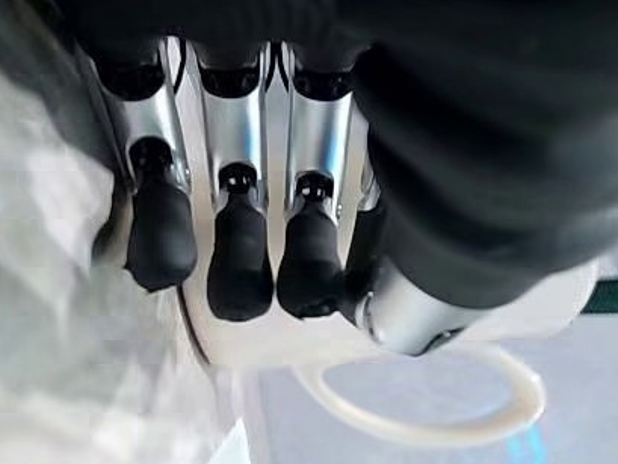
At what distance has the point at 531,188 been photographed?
59mm

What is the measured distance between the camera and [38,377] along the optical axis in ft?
0.269

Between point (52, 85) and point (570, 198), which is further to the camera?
point (52, 85)

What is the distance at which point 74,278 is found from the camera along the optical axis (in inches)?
3.80

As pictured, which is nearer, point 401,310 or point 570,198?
point 570,198

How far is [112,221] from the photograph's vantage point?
0.384 feet

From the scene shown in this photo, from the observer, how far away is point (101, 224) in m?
0.111

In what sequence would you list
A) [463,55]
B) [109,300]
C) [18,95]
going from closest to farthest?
1. [463,55]
2. [18,95]
3. [109,300]

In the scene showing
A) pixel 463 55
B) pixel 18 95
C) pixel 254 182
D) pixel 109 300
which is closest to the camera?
pixel 463 55

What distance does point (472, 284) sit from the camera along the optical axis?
80mm

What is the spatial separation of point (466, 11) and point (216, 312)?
0.099 metres

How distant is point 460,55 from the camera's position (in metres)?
0.053

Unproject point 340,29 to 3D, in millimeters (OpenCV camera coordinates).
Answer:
(4, -26, 64)

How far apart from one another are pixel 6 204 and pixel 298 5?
2.17 inches

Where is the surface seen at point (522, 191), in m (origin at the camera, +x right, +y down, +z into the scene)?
(0.026, -0.005, 0.060)

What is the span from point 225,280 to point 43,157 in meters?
0.054

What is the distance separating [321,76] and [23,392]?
0.294 feet

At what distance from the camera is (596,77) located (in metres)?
0.048

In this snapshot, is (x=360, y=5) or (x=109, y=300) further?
(x=109, y=300)

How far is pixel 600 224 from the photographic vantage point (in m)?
0.065

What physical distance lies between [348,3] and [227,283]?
8.4 centimetres

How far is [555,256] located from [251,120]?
9.3 cm

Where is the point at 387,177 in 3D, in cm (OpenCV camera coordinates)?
(1.2, -0.8, 7.5)
